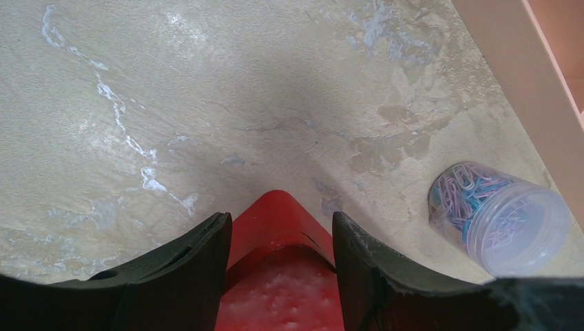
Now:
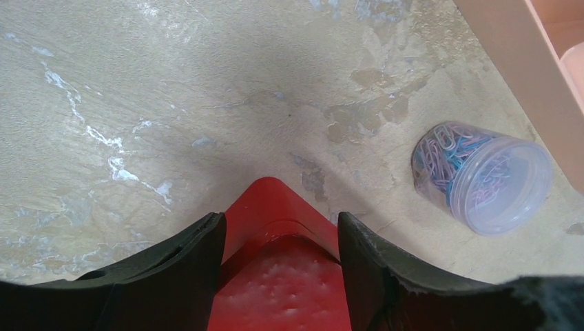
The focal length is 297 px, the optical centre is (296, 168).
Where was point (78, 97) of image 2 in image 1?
[123, 108]
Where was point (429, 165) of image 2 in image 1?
[446, 203]
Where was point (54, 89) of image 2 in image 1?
[103, 99]
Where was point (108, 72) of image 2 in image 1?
[154, 88]
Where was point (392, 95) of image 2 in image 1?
[415, 132]
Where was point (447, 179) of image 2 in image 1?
[463, 218]
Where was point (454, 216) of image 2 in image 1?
[469, 255]
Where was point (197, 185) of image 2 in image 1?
[221, 201]
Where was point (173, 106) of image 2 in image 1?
[208, 124]
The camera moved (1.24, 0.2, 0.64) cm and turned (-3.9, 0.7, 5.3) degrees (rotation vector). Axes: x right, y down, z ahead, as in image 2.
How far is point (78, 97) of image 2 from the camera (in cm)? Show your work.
In image 1: (123, 108)
Lens distortion: small
Without the rotation = (123, 108) rotated by (3.9, -0.7, -5.3) degrees = (110, 103)
Disparity in x = 110 - 78 = 32 px
Pixels from centre = 110 - 296 = -186 px
Depth = (focal length * move right - pixels from centre * move ahead) / disparity = (297 * 1.24 - (-186) * 0.64) / 32 = (368.28 - (-119.04)) / 32 = 487.32 / 32 = 15.2 cm
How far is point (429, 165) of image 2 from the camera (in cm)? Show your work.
In image 1: (446, 203)
Lens distortion: small
Without the rotation = (446, 203) rotated by (3.9, -0.7, -5.3) degrees = (443, 169)
Disparity in x = 443 - 429 = 14 px
Pixels from centre = 443 - 296 = 147 px
Depth = (focal length * move right - pixels from centre * move ahead) / disparity = (297 * 1.24 - 147 * 0.64) / 14 = (368.28 - 94.08) / 14 = 274.2 / 14 = 19.6 cm
